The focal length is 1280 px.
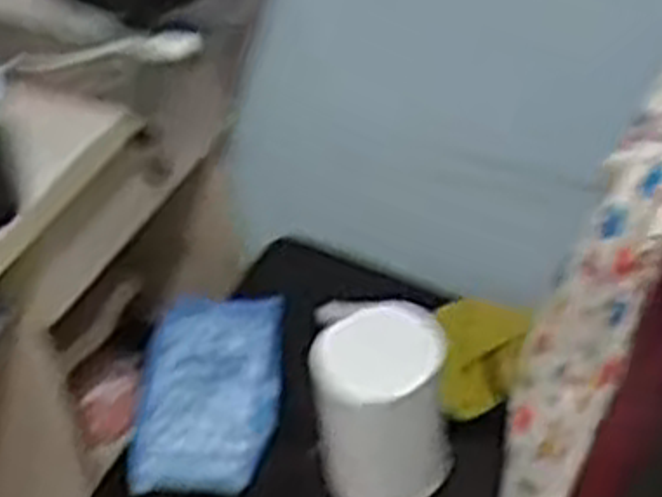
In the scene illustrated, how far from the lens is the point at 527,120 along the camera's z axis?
132.4 cm

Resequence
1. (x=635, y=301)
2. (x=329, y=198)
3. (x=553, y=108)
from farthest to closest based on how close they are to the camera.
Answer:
(x=329, y=198) > (x=553, y=108) > (x=635, y=301)

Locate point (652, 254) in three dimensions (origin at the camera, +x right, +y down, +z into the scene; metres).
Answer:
(0.155, 0.003, 0.619)

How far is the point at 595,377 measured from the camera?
686 millimetres

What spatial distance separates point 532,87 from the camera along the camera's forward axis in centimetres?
125.0

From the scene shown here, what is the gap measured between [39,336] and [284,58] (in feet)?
1.400

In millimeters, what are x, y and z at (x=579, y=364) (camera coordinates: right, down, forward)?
(135, 62, 699)

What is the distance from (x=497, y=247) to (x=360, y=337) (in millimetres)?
452

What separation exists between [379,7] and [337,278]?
311mm

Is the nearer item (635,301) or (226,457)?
(635,301)

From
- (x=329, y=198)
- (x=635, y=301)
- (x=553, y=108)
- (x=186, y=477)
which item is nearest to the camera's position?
(x=635, y=301)

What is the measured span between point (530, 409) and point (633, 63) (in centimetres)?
53.7

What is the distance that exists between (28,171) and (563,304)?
1.596 feet

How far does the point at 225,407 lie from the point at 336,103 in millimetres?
380

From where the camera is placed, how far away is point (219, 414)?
3.705 feet

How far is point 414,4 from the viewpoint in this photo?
3.715 feet

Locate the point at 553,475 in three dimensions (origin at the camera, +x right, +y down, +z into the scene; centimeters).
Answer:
(12.5, 12.7, 73.1)

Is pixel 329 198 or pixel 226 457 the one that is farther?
pixel 329 198

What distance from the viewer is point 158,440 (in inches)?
44.29

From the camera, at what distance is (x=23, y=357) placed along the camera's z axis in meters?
1.074

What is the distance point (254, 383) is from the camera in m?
1.154

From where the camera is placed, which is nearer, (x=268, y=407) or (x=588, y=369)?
(x=588, y=369)

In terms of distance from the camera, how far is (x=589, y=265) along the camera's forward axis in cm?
66.1
